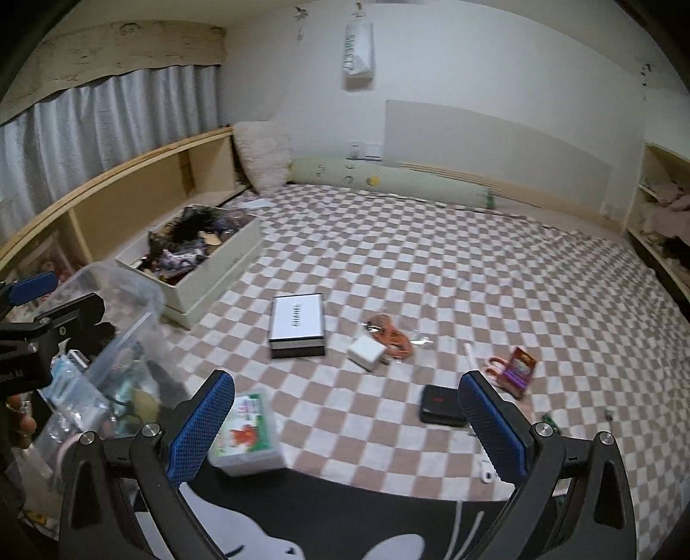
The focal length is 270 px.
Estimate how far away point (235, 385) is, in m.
0.373
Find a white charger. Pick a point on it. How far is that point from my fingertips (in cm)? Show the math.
Where the fingertips would meet: pixel (347, 368), depth ≈ 12.9 cm
White charger: pixel (366, 353), depth ≈ 39.8 cm
Ahead = object depth − fingertip depth = 39.8 − 12.9 = 26.9 cm
Right of the fingertips ≈ 3.0 cm
Down from the fingertips ≈ 5.3 cm
Total distance = √(ahead² + right² + down²) = √(26.9² + 3.0² + 5.3²) = 27.6 cm
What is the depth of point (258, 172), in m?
0.903
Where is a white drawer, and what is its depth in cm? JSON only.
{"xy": [224, 263], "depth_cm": 51.6}
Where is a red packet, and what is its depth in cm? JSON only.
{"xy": [519, 366], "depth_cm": 36.0}
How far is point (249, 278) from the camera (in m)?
0.579
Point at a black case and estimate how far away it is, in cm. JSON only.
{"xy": [442, 404], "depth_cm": 33.1}
